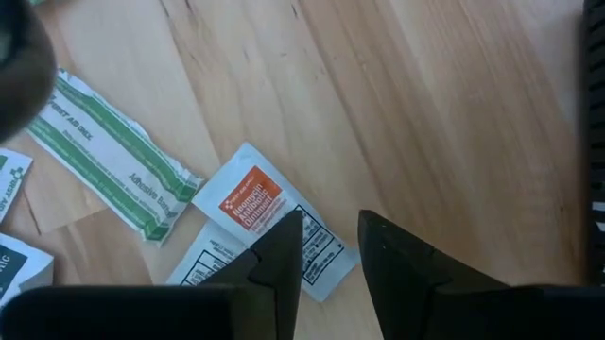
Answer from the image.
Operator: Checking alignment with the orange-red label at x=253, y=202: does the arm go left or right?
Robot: Left.
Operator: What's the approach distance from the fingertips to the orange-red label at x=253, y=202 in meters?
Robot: 0.013 m.
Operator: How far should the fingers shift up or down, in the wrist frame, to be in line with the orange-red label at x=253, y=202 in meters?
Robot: Up 0.003 m.
